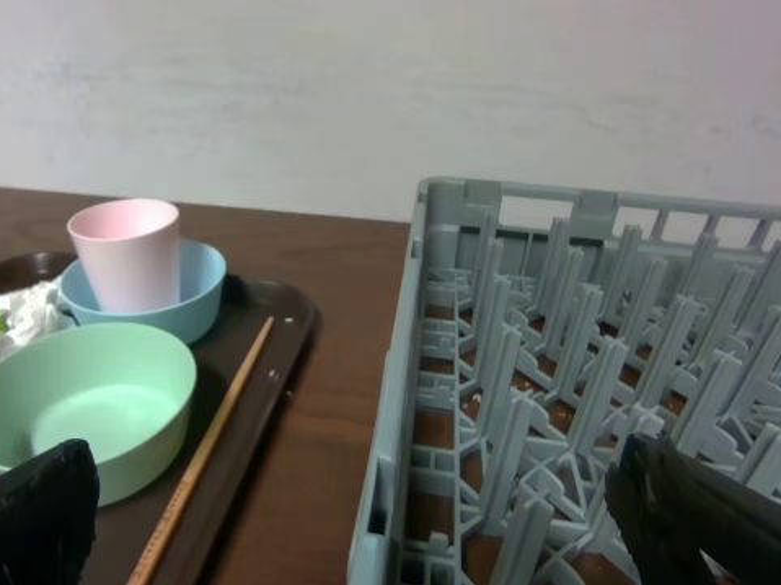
Exercise: find the lateral displacement from the fingertips to the mint-green bowl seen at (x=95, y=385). Answer in a sentence. It's 161mm left.
Range to the mint-green bowl? Tell me briefly. Somewhere near 337mm.
